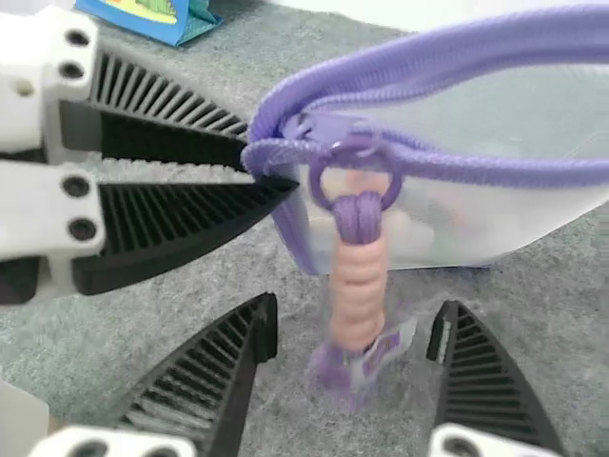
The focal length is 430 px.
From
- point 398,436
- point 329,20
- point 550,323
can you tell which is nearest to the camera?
point 398,436

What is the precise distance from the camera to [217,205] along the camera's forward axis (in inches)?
5.02

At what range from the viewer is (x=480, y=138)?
376 millimetres

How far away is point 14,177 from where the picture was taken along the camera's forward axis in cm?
9.2

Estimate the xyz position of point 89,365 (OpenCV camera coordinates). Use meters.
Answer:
(-0.144, 0.087, 0.276)

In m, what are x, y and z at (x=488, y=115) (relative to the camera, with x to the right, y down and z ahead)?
(0.160, -0.103, 0.394)

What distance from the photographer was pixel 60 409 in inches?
10.24

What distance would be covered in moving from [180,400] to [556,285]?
0.27 meters

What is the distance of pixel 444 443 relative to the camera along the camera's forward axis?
7.3cm

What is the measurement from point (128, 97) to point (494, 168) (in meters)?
0.10

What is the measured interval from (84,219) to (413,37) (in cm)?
8.9

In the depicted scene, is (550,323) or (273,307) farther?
(550,323)

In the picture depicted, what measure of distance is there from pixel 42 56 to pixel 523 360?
0.27 metres

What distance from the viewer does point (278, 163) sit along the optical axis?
12.6 centimetres

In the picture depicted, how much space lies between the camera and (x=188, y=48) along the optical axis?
52.1 centimetres

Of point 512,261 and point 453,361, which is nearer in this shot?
point 453,361

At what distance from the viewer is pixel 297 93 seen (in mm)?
110

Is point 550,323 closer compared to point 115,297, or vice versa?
point 550,323

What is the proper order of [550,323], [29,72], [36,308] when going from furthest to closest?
[36,308] → [550,323] → [29,72]

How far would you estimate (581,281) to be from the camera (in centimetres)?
28.2

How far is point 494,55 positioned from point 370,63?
1.30 inches

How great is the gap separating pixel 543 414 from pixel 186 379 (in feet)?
0.24

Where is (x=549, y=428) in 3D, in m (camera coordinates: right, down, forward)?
(0.043, 0.037, 0.079)
